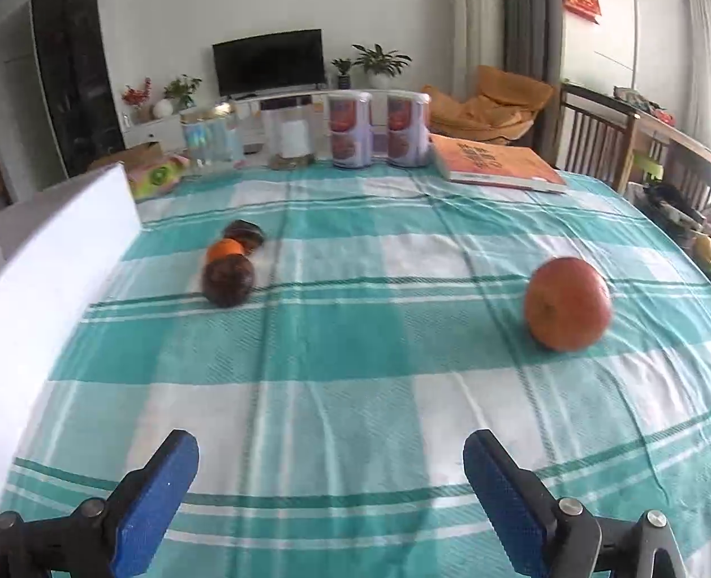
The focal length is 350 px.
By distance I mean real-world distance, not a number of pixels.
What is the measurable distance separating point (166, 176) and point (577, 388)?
582 millimetres

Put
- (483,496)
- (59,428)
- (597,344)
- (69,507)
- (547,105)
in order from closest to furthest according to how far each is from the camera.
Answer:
1. (483,496)
2. (69,507)
3. (59,428)
4. (597,344)
5. (547,105)

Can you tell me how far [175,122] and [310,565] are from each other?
309.7 cm

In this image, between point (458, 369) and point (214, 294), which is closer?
point (458, 369)

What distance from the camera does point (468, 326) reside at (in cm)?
24.7

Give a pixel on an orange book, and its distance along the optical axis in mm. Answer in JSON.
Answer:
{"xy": [496, 162], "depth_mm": 496}

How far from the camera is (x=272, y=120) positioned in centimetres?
49.3

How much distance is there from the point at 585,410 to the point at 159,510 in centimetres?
24.0

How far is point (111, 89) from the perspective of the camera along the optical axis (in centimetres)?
207.9

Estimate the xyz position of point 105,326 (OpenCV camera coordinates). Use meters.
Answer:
(-0.221, 0.026, 0.250)

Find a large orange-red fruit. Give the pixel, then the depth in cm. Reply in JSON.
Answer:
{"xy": [567, 303], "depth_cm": 21.1}

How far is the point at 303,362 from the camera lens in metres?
0.221

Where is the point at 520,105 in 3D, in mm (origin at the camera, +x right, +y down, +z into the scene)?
(1057, -1197, 1825)

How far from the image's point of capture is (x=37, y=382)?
18.4 cm

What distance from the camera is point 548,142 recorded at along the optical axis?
2027 mm

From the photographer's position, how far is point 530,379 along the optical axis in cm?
20.8

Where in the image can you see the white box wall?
(12,299)

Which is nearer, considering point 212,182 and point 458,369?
point 458,369

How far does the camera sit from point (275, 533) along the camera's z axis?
0.436 ft

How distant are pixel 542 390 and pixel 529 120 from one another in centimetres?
190.4
